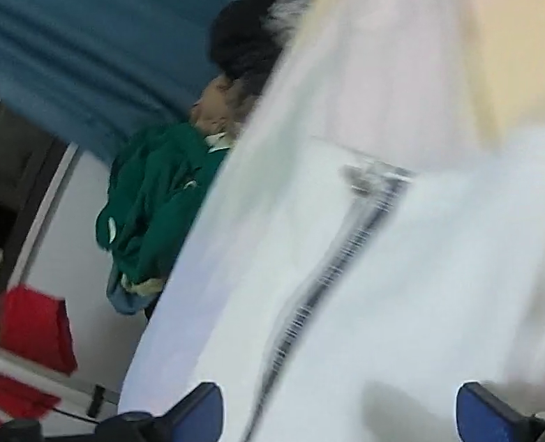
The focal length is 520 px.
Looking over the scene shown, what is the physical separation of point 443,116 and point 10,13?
1483mm

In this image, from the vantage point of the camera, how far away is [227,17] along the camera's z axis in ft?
3.973

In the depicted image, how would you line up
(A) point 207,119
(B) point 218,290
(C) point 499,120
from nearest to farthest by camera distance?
1. (C) point 499,120
2. (B) point 218,290
3. (A) point 207,119

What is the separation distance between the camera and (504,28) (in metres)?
0.290

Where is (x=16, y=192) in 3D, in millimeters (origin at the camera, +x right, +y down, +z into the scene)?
(-877, -114, 1631)

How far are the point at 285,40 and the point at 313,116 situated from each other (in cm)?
75.2

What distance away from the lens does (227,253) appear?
46.9cm

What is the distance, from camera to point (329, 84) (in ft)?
1.455

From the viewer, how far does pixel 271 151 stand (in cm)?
47.9

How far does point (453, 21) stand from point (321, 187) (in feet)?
0.503

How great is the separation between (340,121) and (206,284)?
7.53 inches

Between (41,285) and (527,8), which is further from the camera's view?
(41,285)

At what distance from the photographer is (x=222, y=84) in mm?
1393

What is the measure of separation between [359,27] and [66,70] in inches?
48.83

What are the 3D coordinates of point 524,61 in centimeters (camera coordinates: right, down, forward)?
(14.0, -9.5, 26.4)

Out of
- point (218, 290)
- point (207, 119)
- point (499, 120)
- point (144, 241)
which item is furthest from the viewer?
point (207, 119)

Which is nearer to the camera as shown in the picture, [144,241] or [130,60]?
[144,241]

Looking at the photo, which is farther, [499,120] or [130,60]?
[130,60]

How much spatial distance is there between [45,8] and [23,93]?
0.878 feet

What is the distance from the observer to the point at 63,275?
161.7 centimetres

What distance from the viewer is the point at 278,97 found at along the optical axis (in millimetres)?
518

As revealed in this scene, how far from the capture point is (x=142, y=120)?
152.8 centimetres

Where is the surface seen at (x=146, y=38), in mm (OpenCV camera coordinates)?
(-389, -555, 1490)
